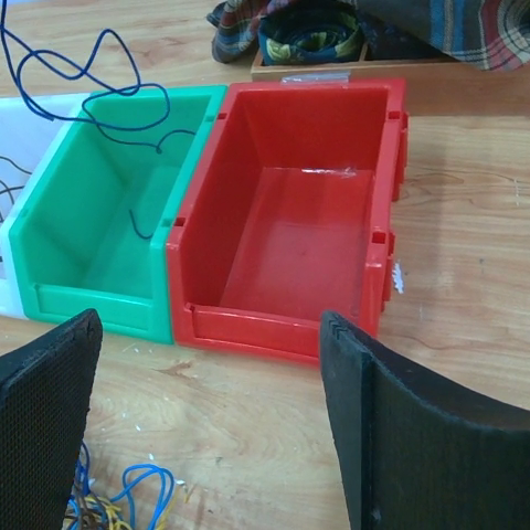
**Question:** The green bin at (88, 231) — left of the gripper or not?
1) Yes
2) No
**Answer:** 1)

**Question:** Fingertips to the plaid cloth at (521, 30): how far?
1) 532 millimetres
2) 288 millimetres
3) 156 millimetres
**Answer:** 2)

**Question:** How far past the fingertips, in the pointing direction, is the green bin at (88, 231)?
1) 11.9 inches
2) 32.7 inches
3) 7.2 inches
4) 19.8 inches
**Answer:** 3)

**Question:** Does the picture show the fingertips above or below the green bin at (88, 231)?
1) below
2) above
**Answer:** 1)

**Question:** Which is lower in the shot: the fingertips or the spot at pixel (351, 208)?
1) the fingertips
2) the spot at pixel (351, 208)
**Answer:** 1)

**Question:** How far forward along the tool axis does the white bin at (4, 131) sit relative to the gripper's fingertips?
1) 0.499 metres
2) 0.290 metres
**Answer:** 2)

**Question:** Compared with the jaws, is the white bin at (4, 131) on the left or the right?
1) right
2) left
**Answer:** 2)

